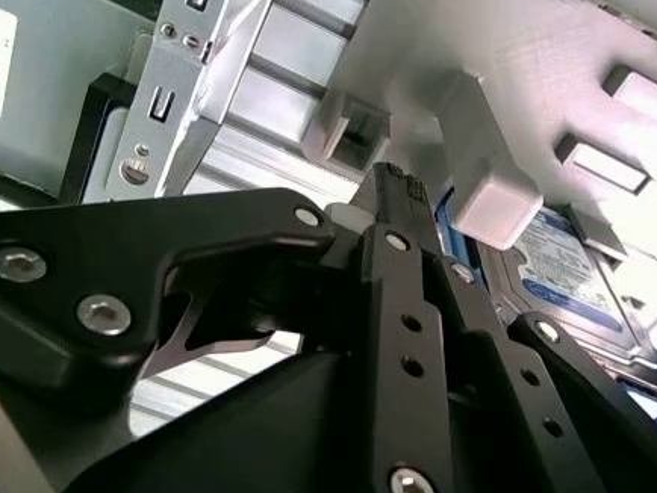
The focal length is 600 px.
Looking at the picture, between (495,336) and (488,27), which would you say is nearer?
(495,336)

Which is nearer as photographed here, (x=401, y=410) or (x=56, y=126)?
(x=401, y=410)

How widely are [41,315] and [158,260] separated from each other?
2.0 cm

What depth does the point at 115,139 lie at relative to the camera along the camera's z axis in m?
0.196

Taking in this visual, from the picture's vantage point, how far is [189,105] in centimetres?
18.7

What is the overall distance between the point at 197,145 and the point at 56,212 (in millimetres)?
250

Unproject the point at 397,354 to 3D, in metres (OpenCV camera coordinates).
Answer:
(0.010, 0.015, 0.085)

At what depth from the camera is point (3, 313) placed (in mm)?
69

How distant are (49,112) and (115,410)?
0.160 m

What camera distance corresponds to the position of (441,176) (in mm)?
344

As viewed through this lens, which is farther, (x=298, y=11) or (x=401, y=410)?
(x=298, y=11)

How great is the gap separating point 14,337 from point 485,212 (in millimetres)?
189

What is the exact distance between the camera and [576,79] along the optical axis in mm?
336

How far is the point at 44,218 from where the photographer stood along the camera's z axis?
0.085m

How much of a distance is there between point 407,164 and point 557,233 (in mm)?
99

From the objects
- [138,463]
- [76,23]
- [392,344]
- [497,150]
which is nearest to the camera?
[138,463]

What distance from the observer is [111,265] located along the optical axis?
0.270ft

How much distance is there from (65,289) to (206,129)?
0.939 ft

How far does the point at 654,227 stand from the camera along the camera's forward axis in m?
0.393

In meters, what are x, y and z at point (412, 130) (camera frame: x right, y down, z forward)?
(0.051, -0.070, 0.360)

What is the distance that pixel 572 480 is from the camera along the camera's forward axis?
2.94 inches

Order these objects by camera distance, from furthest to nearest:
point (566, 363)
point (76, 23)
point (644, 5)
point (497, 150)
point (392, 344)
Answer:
point (644, 5) → point (497, 150) → point (76, 23) → point (566, 363) → point (392, 344)

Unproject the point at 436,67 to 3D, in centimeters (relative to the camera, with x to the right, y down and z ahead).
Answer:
(6.2, -10.2, 33.8)
